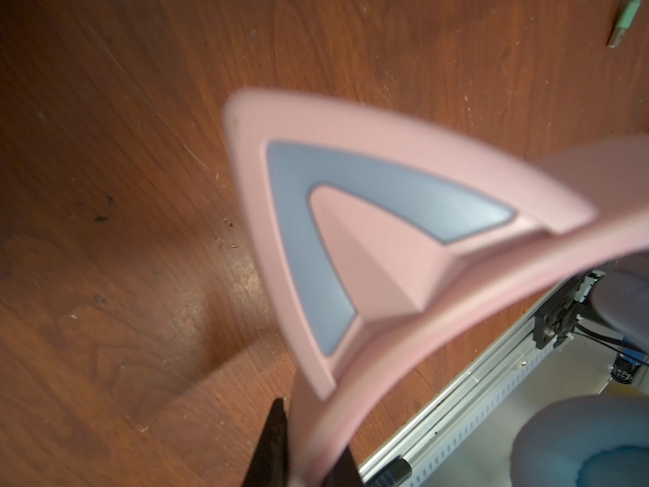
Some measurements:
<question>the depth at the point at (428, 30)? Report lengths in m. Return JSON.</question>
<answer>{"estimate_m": 0.165}</answer>
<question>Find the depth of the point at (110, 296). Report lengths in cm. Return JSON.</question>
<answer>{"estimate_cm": 11.5}</answer>
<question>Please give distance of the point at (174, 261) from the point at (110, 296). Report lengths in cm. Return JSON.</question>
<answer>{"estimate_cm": 3.0}</answer>
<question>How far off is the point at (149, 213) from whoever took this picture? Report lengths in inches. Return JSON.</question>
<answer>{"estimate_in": 4.5}</answer>
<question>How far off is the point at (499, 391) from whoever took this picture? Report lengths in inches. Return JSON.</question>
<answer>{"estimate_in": 15.5}</answer>
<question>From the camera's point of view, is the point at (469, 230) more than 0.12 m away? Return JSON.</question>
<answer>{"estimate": false}</answer>
